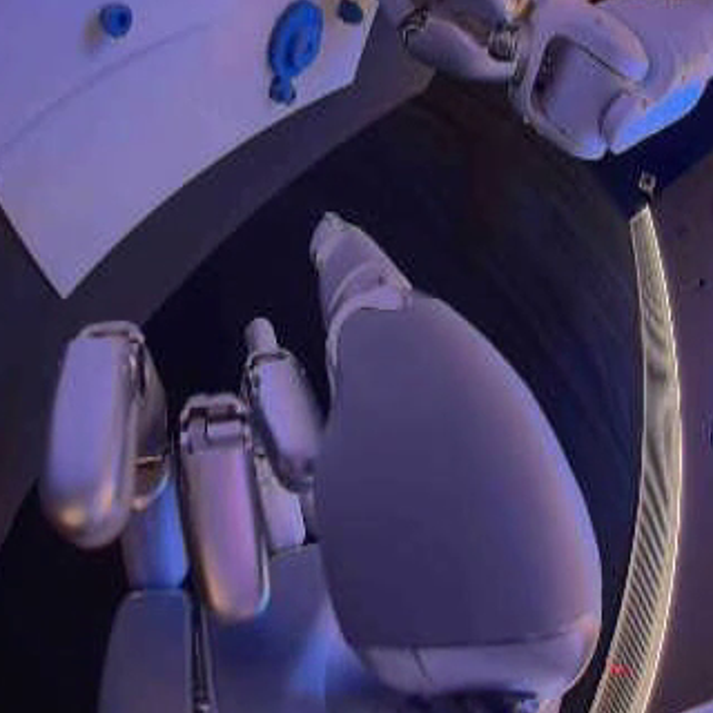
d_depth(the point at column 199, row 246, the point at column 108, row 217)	5.7 inches
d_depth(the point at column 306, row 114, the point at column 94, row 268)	5.9 inches
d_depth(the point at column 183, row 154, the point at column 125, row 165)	1.8 inches
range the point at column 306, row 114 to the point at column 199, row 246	7.3 inches
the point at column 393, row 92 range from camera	20.2 inches
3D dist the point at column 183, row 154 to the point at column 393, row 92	18.9 inches
